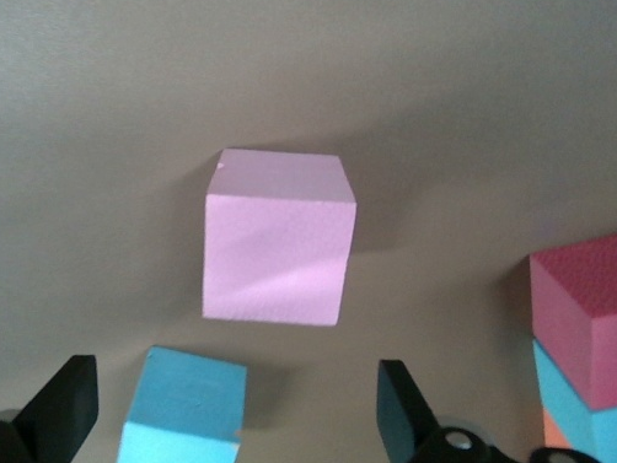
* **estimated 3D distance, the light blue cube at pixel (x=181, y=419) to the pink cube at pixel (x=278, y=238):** 5.0 in
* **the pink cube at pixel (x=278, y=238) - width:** 2.4 in
